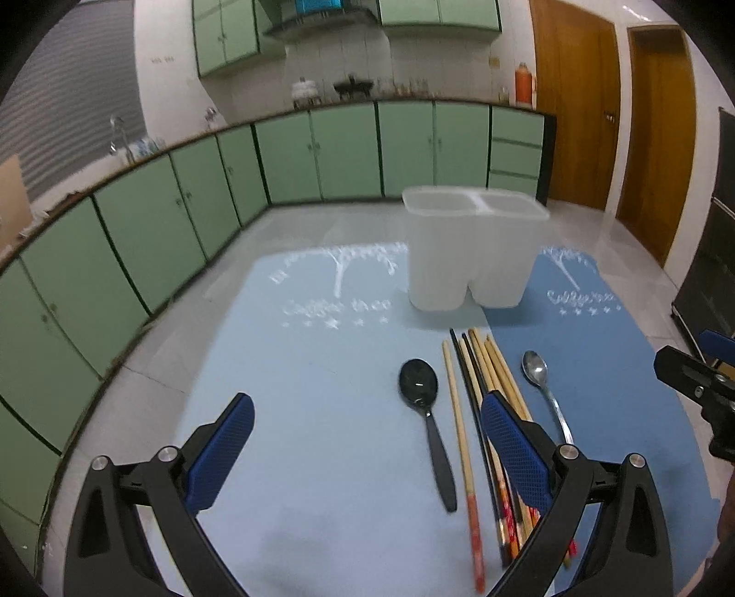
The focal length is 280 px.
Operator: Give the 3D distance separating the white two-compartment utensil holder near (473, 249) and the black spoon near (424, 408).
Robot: 158 mm.
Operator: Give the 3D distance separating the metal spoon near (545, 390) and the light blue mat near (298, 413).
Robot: 228 mm.
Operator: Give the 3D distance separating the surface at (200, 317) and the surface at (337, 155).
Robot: 1390 mm.
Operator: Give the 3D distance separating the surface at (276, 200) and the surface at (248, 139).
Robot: 573 mm.
